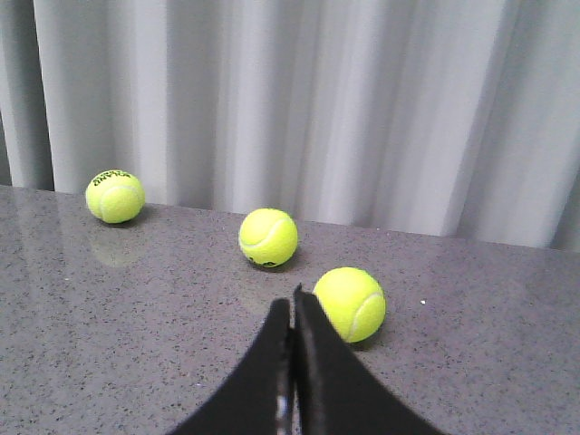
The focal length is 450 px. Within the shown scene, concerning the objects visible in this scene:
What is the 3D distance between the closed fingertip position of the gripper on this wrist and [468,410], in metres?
0.30

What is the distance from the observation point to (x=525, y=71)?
0.59m

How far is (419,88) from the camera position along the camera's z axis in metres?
0.60

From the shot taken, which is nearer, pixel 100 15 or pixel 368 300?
pixel 368 300

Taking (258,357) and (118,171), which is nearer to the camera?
(258,357)

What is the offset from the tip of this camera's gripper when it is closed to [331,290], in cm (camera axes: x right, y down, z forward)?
(3.6, 4.1, 27.6)

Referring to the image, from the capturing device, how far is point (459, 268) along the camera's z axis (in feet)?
1.83

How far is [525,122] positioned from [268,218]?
383 millimetres

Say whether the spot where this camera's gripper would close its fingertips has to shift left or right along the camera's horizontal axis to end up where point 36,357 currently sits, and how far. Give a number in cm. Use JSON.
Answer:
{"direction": "left", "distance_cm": 20.3}

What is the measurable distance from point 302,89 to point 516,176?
0.33m

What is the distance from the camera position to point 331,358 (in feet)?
0.27

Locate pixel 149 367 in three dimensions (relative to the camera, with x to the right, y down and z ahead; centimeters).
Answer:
(-11.0, 12.9, 36.1)

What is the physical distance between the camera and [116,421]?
0.31m

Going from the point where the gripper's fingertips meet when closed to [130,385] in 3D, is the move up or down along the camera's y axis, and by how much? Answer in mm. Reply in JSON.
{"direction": "down", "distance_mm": 104}

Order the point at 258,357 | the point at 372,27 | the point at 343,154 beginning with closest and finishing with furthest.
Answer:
the point at 258,357
the point at 372,27
the point at 343,154

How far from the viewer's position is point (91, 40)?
588 millimetres

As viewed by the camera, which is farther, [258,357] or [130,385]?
[130,385]

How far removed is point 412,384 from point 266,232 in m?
0.21

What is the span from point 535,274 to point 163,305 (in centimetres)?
45.1

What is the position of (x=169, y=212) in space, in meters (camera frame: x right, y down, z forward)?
(-0.162, 0.008, 0.618)

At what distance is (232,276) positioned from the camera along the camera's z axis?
490 millimetres

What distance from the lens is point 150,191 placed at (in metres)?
0.65

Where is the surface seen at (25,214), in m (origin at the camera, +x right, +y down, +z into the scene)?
(-0.333, 0.009, 0.574)

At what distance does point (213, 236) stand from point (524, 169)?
437 millimetres

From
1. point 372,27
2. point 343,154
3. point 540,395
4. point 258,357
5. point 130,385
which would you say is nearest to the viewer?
point 258,357

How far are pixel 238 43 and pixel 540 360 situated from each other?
1.592 ft

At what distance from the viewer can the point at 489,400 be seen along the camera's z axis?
0.37m
